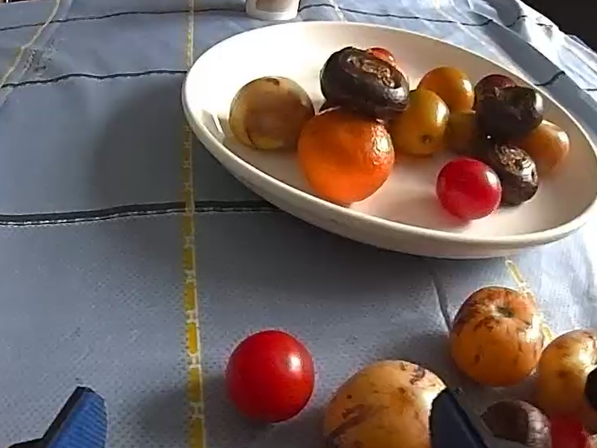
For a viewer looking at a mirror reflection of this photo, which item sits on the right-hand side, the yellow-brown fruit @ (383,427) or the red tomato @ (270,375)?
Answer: the red tomato
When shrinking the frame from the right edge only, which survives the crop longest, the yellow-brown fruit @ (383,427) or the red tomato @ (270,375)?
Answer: the red tomato
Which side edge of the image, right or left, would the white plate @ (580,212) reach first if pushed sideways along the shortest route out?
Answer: right
